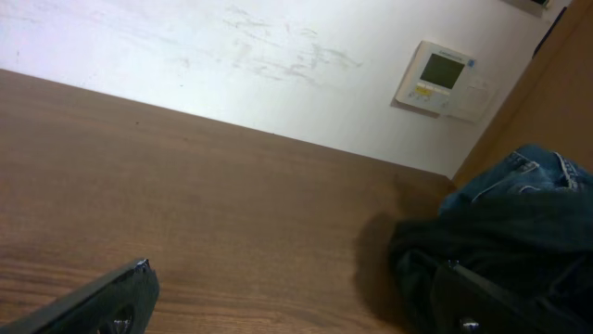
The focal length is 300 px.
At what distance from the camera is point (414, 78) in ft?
1.985

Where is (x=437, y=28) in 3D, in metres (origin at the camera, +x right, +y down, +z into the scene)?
(0.275, -0.262, 0.569)

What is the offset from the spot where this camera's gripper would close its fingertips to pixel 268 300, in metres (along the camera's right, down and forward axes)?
(-0.024, 0.093, 0.192)

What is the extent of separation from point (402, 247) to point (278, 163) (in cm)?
25.6

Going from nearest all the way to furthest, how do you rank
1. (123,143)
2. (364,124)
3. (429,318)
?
(429,318), (123,143), (364,124)

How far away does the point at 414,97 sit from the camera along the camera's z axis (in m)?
0.628

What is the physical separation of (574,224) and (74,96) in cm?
67.9

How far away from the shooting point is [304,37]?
546 millimetres

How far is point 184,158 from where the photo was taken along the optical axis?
0.451 metres

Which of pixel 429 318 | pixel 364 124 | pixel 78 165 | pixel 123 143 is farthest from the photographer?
pixel 364 124

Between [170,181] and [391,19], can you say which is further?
[391,19]

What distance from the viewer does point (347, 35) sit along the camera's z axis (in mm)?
554

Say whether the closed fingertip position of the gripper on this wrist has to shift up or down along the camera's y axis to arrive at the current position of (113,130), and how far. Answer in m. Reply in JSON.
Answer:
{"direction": "up", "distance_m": 0.089}

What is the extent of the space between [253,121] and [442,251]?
1.413 feet

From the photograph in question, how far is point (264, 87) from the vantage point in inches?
22.98

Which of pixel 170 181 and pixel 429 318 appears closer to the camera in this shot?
pixel 429 318

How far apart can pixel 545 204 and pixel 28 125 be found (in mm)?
611

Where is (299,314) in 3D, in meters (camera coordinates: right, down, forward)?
(0.006, 0.140, 0.284)

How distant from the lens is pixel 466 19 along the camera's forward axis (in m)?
0.568

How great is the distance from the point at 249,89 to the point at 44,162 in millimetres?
343

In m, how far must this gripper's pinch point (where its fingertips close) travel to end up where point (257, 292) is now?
0.217

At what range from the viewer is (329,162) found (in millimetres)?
595

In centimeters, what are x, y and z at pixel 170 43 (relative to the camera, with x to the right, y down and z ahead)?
(-21.6, -21.4, 52.1)

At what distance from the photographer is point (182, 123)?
21.43 inches

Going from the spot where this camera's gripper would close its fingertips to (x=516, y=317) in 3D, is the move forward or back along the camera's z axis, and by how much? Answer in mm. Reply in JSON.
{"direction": "back", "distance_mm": 32}

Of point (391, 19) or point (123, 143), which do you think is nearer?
point (123, 143)

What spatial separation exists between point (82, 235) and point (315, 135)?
18.22 inches
